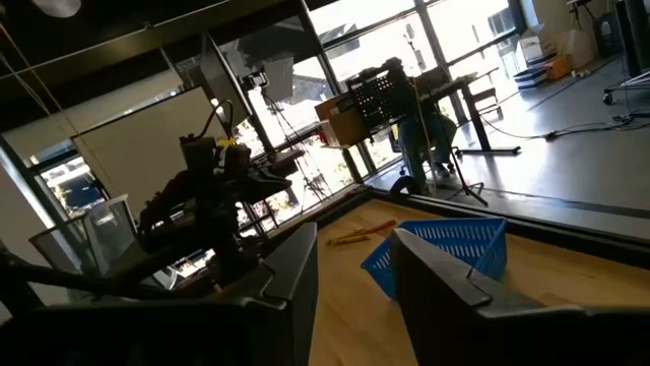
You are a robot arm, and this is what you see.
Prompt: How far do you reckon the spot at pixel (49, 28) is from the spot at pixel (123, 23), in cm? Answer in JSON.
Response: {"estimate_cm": 52.7}

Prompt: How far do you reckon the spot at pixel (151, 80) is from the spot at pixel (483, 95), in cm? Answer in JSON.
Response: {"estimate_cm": 353.4}

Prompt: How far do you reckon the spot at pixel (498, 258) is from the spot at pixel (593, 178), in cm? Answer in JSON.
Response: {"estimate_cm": 233.9}

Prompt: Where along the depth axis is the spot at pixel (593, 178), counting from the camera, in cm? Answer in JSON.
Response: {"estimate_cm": 212.6}

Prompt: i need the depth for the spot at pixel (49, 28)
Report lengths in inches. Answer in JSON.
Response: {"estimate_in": 103.4}

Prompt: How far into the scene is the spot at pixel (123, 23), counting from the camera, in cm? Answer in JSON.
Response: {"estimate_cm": 282.9}

